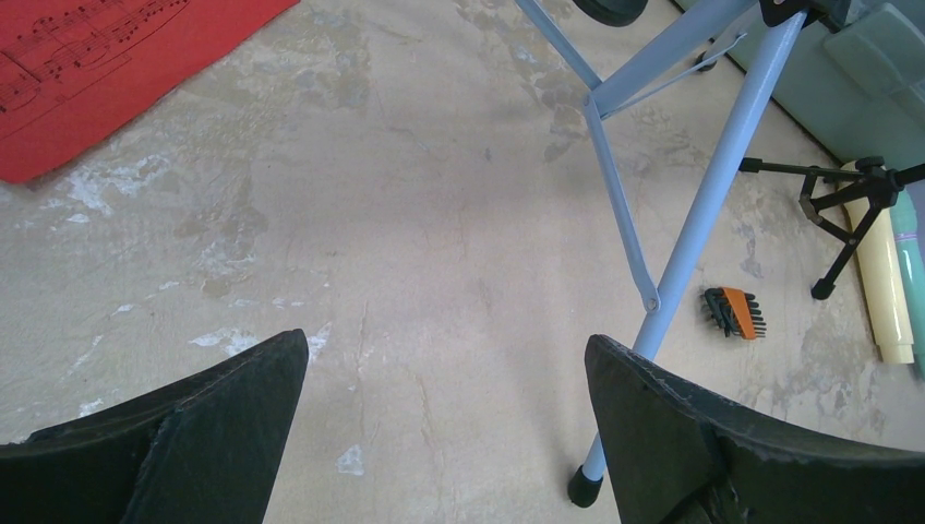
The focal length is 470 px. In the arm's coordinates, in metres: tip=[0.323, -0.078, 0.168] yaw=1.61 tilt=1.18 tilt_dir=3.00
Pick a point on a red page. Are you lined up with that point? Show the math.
Red page: pixel (97, 55)
Going straight down, the gripper lands at: (353, 374)
Error right in the picture ≈ -0.160 m
Error up in the picture ≈ 0.170 m
Picture right, in the arm's axes = (cos(yaw), sin(yaw)) = (cos(1.61), sin(1.61)) = (-0.039, 0.999)
Picture up, in the arm's axes = (-sin(yaw), cos(yaw)) = (-0.999, -0.039)
Move = error right × picture right + error up × picture up = -0.160 × (-0.039, 0.999) + 0.170 × (-0.999, -0.039) = (-0.164, -0.166) m
New position = tip + move = (0.323, -0.078) + (-0.164, -0.166) = (0.159, -0.244) m
Length of the move = √((-0.164)² + (-0.166)²) = 0.233 m
Lined up (within 0.02 m)? 0.233 ≥ 0.02, so no
